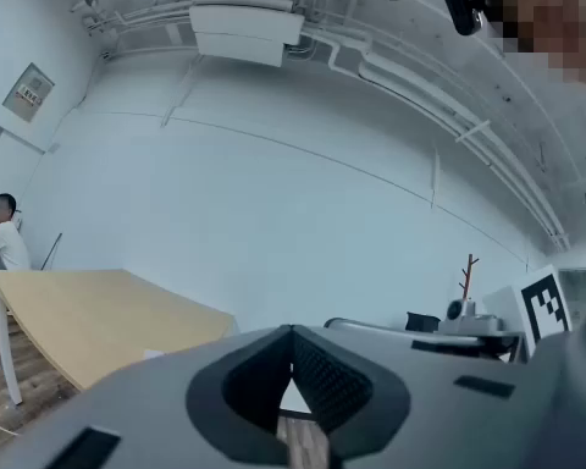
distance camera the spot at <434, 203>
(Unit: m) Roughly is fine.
1.51m

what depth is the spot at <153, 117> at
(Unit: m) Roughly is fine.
1.30m

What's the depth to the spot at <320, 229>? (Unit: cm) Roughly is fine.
136cm

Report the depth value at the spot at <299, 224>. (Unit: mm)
1344mm

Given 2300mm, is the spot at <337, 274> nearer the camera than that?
yes

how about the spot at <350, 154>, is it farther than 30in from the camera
yes

